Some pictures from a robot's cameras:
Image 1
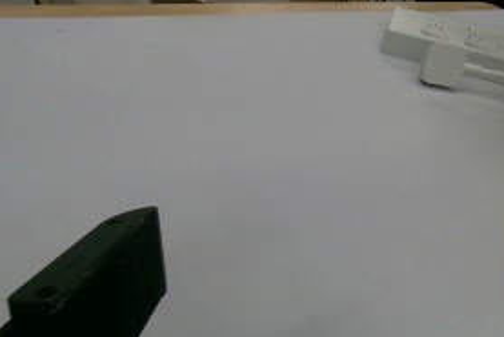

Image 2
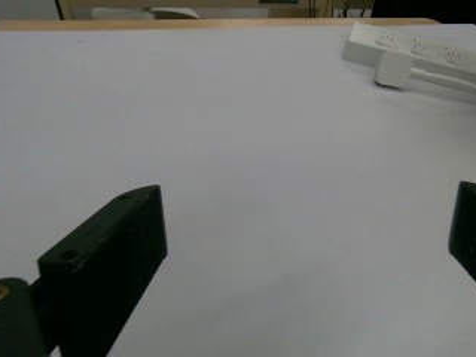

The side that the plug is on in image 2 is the right.
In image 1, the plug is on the right.
